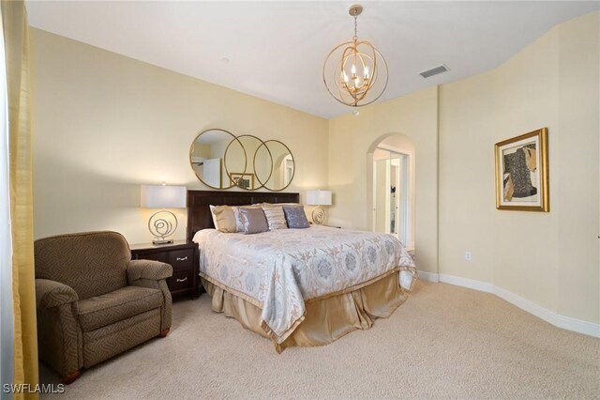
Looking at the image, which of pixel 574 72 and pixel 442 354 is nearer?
pixel 442 354

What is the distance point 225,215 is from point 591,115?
151 inches

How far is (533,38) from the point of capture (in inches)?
113

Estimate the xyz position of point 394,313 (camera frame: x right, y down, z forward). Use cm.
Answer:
(101, 121, 289)

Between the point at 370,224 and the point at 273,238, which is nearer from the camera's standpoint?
the point at 273,238

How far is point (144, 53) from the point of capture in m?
3.21

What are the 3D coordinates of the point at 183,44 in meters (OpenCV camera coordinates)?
(-1.29, -1.71, 2.99)

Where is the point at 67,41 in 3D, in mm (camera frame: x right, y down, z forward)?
(-2474, -1684, 2883)

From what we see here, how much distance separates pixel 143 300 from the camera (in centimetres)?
214

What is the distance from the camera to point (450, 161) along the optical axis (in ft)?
13.0

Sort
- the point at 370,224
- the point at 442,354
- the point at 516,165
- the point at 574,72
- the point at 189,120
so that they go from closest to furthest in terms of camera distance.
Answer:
the point at 442,354 → the point at 574,72 → the point at 516,165 → the point at 189,120 → the point at 370,224

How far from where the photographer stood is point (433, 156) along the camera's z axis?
405cm

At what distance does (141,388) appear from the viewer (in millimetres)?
1723

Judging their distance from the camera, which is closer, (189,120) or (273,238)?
(273,238)

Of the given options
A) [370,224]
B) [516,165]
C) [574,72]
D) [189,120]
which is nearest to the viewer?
[574,72]

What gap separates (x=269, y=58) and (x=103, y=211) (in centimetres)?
263

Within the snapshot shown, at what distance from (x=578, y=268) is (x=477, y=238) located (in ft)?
3.94

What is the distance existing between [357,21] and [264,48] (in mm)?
1050

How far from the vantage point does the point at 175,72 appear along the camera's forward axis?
363cm

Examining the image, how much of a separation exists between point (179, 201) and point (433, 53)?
3451mm

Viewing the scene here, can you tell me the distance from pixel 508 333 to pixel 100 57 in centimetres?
506

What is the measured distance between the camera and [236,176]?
13.9 ft

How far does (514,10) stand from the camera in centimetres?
246
